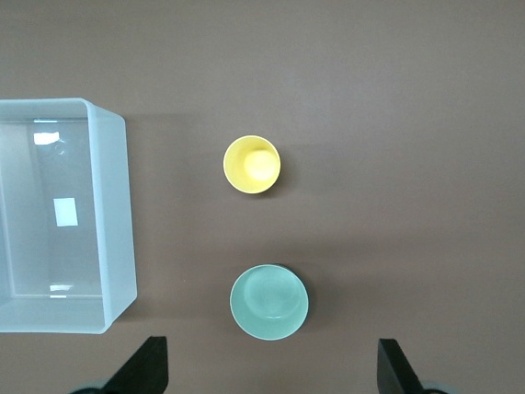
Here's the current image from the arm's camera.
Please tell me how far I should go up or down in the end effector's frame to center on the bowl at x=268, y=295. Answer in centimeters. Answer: 11.7 centimeters down.
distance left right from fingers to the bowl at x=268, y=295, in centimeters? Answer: 3.7 centimeters to the left.
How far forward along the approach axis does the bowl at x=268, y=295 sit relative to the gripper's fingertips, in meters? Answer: 0.418 meters.
